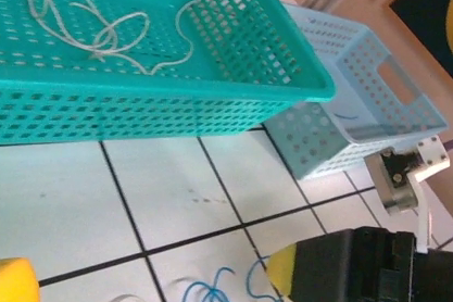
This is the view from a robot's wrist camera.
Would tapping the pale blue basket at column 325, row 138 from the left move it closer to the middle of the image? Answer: no
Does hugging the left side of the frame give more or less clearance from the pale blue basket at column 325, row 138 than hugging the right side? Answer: more
